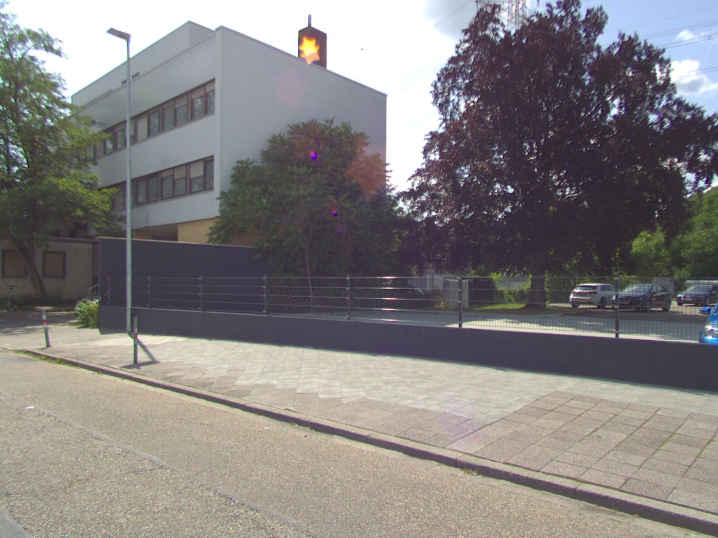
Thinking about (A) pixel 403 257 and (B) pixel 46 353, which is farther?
(A) pixel 403 257

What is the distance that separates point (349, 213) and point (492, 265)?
11.0m

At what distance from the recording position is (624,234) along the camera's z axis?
77.1ft

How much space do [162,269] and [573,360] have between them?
47.7ft

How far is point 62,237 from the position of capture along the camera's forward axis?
1246 inches

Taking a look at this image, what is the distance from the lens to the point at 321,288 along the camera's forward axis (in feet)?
77.5

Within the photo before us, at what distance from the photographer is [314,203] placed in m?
21.4

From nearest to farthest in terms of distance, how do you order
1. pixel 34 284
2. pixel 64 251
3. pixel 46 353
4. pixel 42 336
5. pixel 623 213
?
pixel 46 353 < pixel 42 336 < pixel 623 213 < pixel 34 284 < pixel 64 251

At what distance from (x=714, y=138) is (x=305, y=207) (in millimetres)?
17240

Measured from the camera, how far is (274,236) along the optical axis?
71.2 ft

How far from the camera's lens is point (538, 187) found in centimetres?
2407

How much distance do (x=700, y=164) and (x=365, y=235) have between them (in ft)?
47.2

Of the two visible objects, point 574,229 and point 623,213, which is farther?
point 623,213

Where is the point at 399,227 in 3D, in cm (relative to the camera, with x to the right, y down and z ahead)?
(206, -208, 2726)

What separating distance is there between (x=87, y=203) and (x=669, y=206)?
27958 millimetres

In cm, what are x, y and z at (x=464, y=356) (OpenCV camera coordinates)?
(178, 144, 906)

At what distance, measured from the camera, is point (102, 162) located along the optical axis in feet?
103

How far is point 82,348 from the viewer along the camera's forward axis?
12.0 metres

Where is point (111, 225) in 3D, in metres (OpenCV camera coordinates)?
(-11.51, -1.98, 24.62)

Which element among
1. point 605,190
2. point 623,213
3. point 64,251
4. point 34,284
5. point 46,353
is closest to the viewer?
point 46,353

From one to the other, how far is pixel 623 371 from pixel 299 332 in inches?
250

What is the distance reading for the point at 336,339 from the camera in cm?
1077
